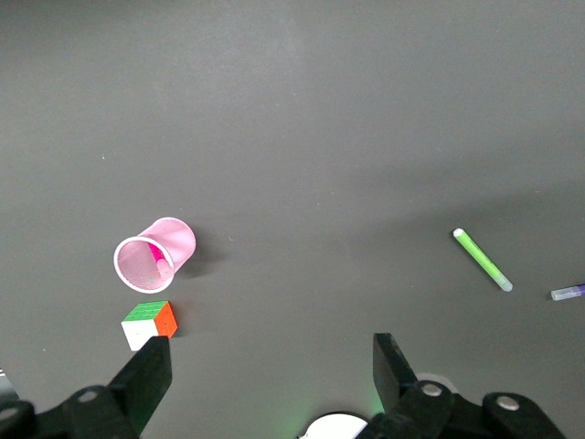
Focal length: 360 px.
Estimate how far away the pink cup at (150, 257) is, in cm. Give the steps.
True size ≈ 12.9 cm
Endpoints: (125, 283), (185, 223)
Apparent size = √((185 − 125)² + (283 − 223)²) = 85 px
Depth = focal length × true size ÷ apparent size = 360 × 12.9 ÷ 85 = 54.6 cm
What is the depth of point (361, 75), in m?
0.479
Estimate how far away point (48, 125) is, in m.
0.555
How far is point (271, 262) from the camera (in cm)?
59.1
